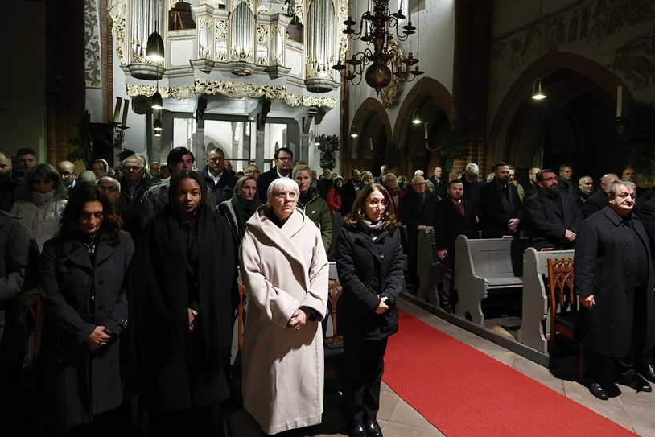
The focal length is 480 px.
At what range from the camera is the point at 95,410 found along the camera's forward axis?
7.87ft

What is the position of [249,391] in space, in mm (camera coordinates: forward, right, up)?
(2782, -431, -963)

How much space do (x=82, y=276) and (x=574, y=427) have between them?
3.12 meters

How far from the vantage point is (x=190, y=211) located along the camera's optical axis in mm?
2518

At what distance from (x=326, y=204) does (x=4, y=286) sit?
10.1ft

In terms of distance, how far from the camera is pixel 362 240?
2.88m

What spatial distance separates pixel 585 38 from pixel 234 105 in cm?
1121

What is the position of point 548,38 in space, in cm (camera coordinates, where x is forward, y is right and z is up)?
(833, 409, 334)

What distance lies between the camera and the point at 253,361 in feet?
9.07

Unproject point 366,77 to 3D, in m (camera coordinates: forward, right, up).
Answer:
(8.52, 0.73, 2.59)

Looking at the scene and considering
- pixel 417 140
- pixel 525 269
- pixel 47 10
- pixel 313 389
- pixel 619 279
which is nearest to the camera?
pixel 313 389

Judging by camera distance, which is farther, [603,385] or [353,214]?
[603,385]

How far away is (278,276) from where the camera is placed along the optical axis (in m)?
2.64

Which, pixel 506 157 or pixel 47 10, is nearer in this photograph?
pixel 47 10

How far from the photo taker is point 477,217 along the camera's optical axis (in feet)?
21.3

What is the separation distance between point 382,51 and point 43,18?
5.12m

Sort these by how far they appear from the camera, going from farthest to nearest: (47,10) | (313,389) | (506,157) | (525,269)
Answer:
(506,157), (47,10), (525,269), (313,389)

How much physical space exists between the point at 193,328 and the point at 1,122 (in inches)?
193

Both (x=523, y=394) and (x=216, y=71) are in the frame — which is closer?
(x=523, y=394)

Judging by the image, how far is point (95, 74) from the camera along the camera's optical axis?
14.1 meters

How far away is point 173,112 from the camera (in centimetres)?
1590

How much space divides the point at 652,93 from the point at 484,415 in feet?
18.5

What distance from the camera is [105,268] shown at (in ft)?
7.95
